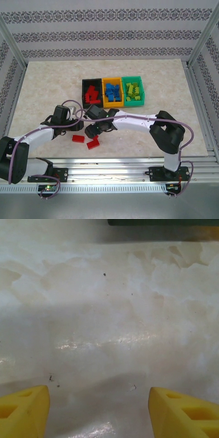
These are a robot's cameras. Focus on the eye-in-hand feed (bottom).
Compare the surface at (121, 311) with the surface at (47, 346): which one is closer to the camera?
A. the surface at (121, 311)
B. the surface at (47, 346)
B

Compare the marbled table at (100, 310) with the surface at (200, 342): which one is closer to the camera?
A. the marbled table at (100, 310)
B. the surface at (200, 342)
A

Compare the surface at (150, 300) with the surface at (36, 336): which one is closer to the camera?
A. the surface at (36, 336)
B. the surface at (150, 300)
A

Compare the surface at (115, 390) with the surface at (150, 255): which one is closer to the camera?
A. the surface at (150, 255)
B. the surface at (115, 390)
B

What's the length of the vector from the surface at (115, 390) to the marbled table at (100, 310)?
A. 0.085 m
B. 0.197 m
C. 0.056 m
D. 0.130 m
C

